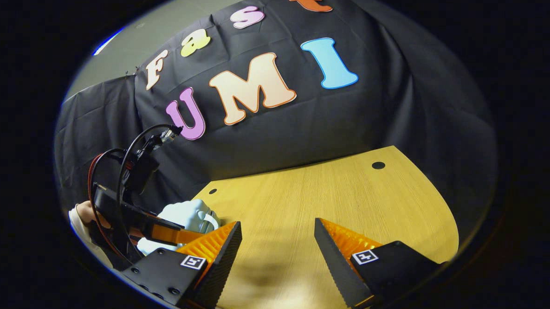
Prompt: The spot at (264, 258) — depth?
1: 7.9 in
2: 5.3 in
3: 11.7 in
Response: 3: 11.7 in

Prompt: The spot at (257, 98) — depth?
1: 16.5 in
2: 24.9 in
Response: 2: 24.9 in

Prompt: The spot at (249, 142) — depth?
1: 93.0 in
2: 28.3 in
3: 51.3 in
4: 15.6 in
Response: 2: 28.3 in

